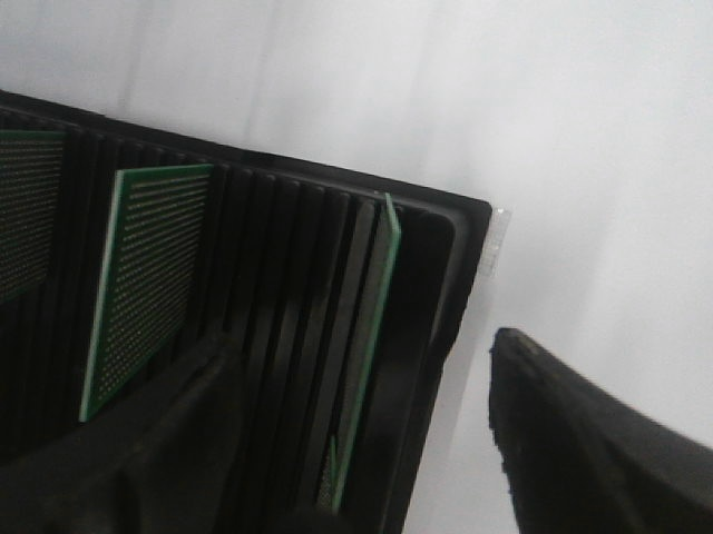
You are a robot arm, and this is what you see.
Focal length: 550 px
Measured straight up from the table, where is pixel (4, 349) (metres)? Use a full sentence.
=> Relative to the table, the height of pixel (4, 349) is 0.031m.
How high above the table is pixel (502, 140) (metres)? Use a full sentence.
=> Relative to the table, the height of pixel (502, 140) is 0.000m.
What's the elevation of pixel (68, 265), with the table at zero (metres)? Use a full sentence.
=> Measured up from the table, pixel (68, 265) is at 0.032m.
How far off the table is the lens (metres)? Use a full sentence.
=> The lens's height over the table is 0.210m.
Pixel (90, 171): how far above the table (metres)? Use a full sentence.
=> Pixel (90, 171) is 0.034m above the table.
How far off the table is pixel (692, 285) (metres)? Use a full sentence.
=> Relative to the table, the height of pixel (692, 285) is 0.000m.
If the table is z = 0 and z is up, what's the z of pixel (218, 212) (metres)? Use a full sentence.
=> Relative to the table, the height of pixel (218, 212) is 0.033m.
